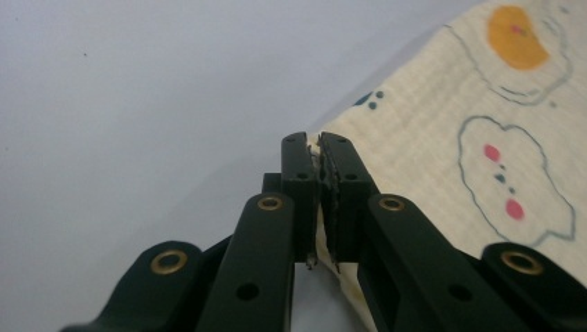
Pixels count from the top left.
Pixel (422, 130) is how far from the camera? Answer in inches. 5.2
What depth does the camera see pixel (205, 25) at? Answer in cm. 15.8
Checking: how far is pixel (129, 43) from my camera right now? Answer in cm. 14.8
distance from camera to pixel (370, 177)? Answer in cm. 8.2
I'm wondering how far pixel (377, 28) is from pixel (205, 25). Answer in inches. 3.7
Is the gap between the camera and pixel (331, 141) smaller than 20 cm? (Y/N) Y.
